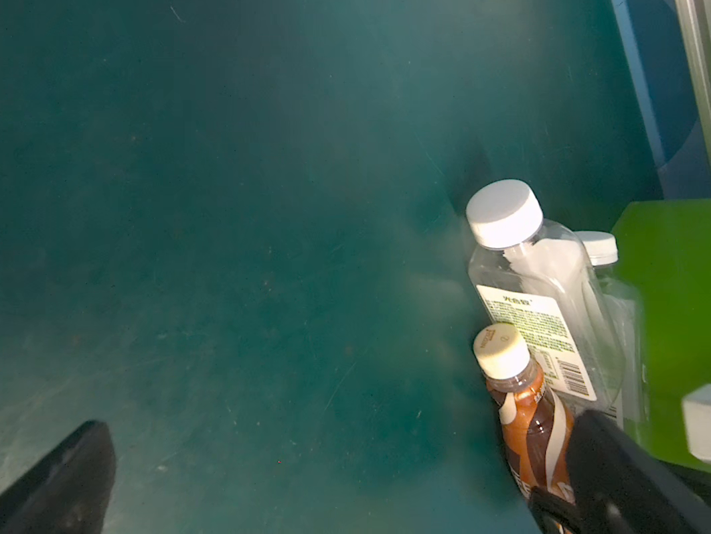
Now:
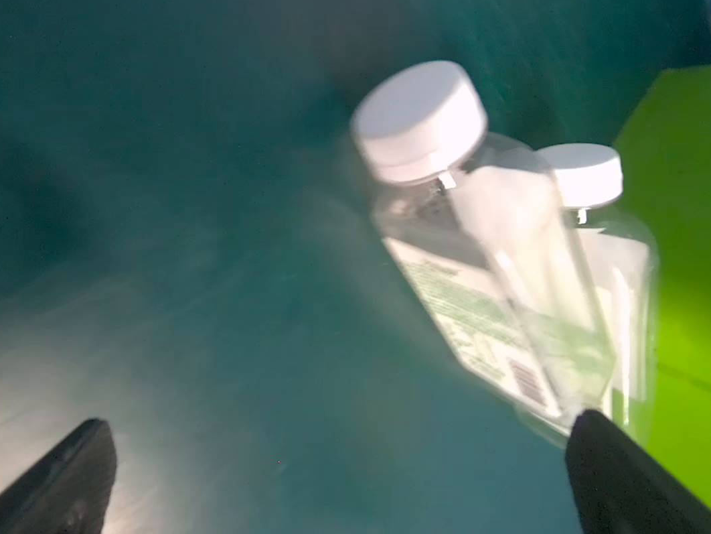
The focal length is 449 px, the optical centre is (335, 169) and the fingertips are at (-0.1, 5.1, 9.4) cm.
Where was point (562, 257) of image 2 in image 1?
[591, 298]
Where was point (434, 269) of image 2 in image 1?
[511, 303]
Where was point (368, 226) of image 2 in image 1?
[464, 275]
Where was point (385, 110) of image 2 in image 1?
[485, 205]
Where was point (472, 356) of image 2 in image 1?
[534, 361]
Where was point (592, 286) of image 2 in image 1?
[610, 318]
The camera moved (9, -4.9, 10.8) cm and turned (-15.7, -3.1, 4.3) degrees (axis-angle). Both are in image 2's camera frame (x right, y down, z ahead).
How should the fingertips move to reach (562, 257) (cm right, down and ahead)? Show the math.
Same point in image 1: (591, 298)
Lens distortion: small, but non-square pixels can throw off triangulation
Depth ≈ 17.5 cm
Right of the camera ≈ 8.9 cm
Down from the camera ≈ 3.2 cm
Offset = (right, down, depth) − fingertips = (8.9, 3.2, 17.5) − (-0.1, 5.1, 9.4) = (9.0, -1.9, 8.1) cm
Between the fingers? no
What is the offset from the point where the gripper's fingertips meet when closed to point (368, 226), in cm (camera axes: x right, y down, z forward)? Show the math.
Same point in image 1: (464, 275)
Lens distortion: small
With the camera's turn undone = (464, 275) rotated by (15.7, 3.1, -4.3) degrees = (490, 140)
Parallax in x = 490 − 368 = 122 px
Pixels from centre = 490 − 335 = 155 px
Depth = (focal length × move right − pixels from centre × move ahead) ÷ parallax = (449 × 9 − 155 × 10.8) ÷ 122 = (4041 − 1674) ÷ 122 = 2367 ÷ 122 = 19.4 cm
Right of the camera ≈ 1.4 cm
Down from the camera ≈ 2.3 cm
Offset = (right, down, depth) − fingertips = (1.4, 2.3, 19.4) − (-0.1, 5.1, 9.4) = (1.5, -2.8, 10.0) cm
Between the fingers? no
